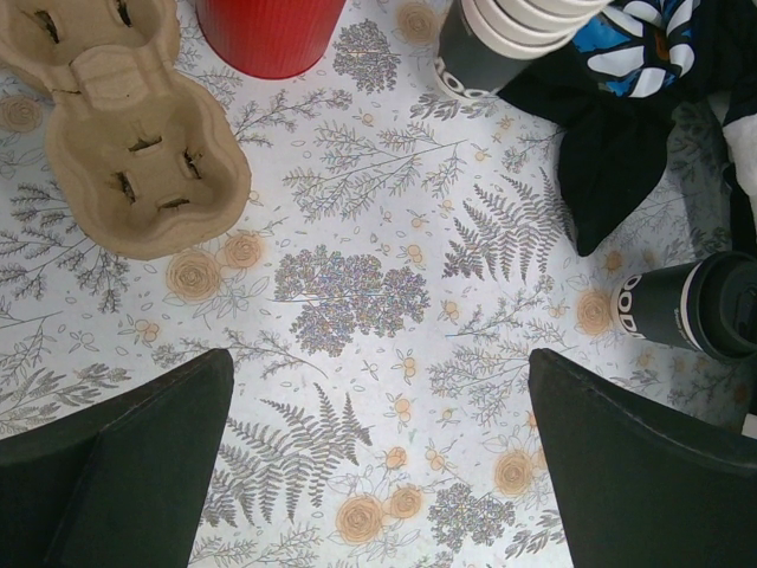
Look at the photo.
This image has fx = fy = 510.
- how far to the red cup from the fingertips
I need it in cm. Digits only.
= 28.3
